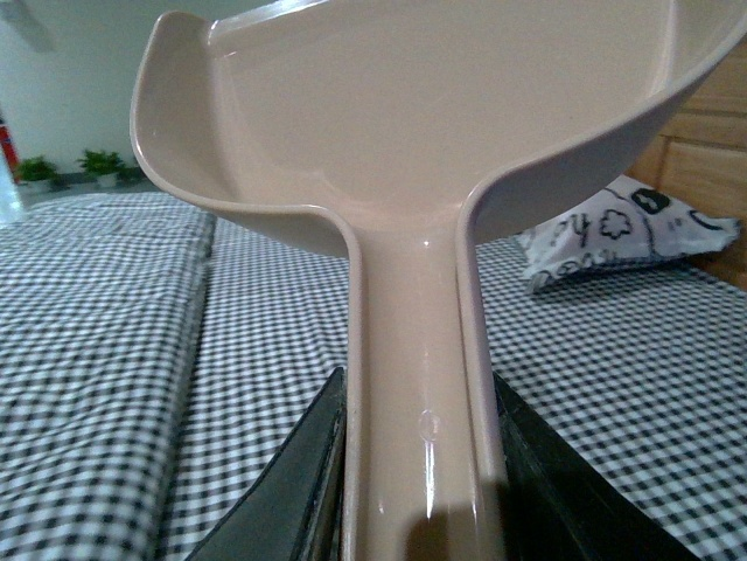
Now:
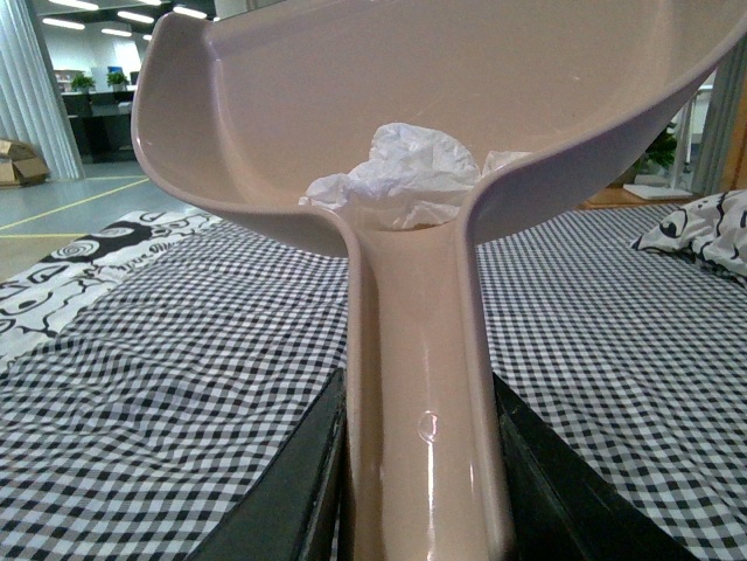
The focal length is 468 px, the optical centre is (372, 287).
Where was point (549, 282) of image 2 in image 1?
hidden
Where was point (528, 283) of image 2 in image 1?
hidden
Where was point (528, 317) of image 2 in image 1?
hidden
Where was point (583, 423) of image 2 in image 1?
hidden
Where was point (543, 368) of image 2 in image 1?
hidden
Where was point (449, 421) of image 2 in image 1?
moved
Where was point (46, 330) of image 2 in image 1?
out of view
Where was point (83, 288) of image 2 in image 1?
out of view
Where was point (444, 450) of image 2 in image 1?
moved
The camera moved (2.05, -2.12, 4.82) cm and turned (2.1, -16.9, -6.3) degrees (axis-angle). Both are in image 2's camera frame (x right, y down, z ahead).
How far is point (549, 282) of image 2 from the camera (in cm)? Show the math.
In image 1: hidden, so can't triangulate
Depth by eye ≈ 102.1 cm
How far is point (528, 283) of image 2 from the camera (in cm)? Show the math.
In image 1: hidden, so can't triangulate
Depth by eye ≈ 101.9 cm
